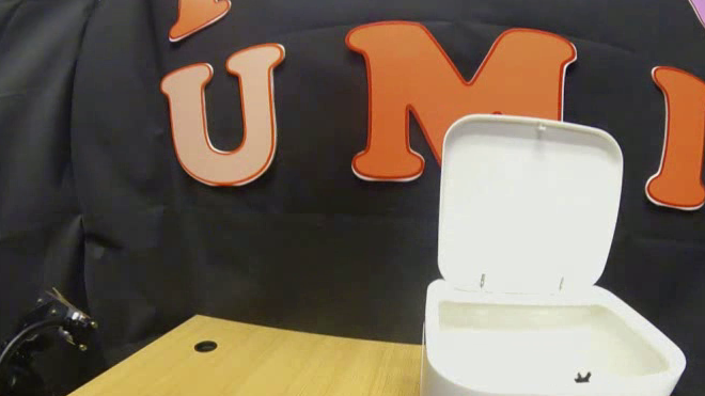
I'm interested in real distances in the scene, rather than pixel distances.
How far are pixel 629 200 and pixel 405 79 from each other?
1.280ft

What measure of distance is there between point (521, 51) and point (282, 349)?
0.704 meters

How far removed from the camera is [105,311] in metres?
0.579

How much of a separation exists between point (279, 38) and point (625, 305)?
1.946ft

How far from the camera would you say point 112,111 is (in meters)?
0.551

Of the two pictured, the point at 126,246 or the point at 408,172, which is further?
the point at 126,246

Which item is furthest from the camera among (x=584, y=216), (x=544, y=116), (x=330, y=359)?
(x=330, y=359)

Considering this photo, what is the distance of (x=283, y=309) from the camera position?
2.058 feet

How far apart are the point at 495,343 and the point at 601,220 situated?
0.181 m

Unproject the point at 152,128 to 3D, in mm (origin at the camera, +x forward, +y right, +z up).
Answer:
(587, -392, 178)

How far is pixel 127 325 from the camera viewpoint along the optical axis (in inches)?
23.93

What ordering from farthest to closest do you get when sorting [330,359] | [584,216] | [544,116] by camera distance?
1. [330,359]
2. [544,116]
3. [584,216]

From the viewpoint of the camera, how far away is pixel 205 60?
524mm

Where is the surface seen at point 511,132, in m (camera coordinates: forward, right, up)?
(0.280, 0.140, 0.072)

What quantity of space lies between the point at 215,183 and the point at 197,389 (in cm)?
40.8

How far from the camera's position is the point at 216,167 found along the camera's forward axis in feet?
1.852

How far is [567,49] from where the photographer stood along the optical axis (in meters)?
0.376

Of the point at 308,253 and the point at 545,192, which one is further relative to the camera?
the point at 308,253

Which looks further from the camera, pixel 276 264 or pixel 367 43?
pixel 276 264

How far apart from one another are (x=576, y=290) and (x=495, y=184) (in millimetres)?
154

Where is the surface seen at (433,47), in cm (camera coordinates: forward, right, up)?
(42.9, 10.9, 24.6)

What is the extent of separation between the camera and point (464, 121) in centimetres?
28.8

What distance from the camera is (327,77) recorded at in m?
0.478
